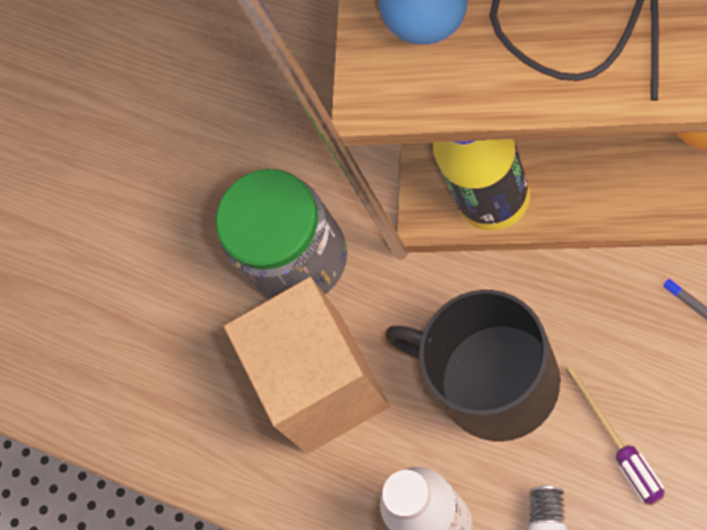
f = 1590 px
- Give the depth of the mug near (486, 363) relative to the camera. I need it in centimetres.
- Roughly 118.7 centimetres from the viewpoint.
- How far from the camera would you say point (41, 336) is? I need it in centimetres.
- Roughly 128.0 centimetres from the viewpoint.
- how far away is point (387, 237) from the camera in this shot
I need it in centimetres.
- It's 118.4 centimetres away.
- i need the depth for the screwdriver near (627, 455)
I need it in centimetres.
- Approximately 112.9 centimetres.
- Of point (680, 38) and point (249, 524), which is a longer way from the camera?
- Looks like point (249, 524).
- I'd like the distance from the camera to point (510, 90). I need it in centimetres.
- Around 100.0 centimetres.
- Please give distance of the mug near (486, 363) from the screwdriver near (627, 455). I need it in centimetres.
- The distance is about 12.8 centimetres.
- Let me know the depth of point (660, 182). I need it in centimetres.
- 118.9 centimetres.
